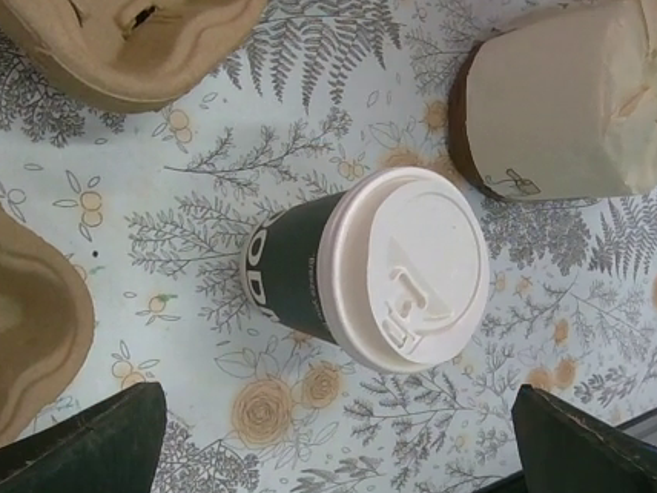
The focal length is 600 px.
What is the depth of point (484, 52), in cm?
39.2
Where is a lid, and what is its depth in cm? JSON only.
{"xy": [427, 249], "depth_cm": 25.6}
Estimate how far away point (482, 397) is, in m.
0.464
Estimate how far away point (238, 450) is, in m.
0.343
